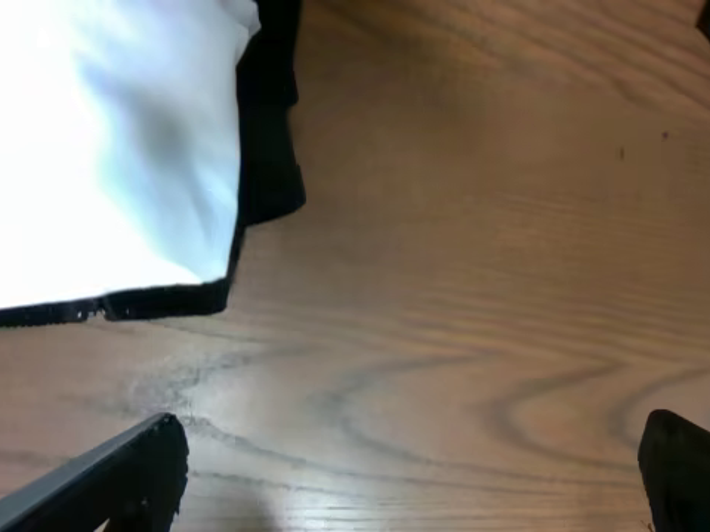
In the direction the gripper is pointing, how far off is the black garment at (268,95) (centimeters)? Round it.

In the pointing direction, the distance still to close between the jaws and the black garment at (268,95) is 14 centimeters.

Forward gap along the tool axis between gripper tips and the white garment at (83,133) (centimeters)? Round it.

To be level with the white garment at (83,133), the gripper must still advance 9 centimeters.

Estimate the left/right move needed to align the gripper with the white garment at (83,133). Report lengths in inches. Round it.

The lateral offset of the white garment at (83,133) from the gripper fingertips is 4 inches left.

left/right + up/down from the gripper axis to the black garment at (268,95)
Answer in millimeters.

In the gripper frame, pointing the fingers straight at the black garment at (268,95) calls for a shift of 56 millimeters left and 49 millimeters up.

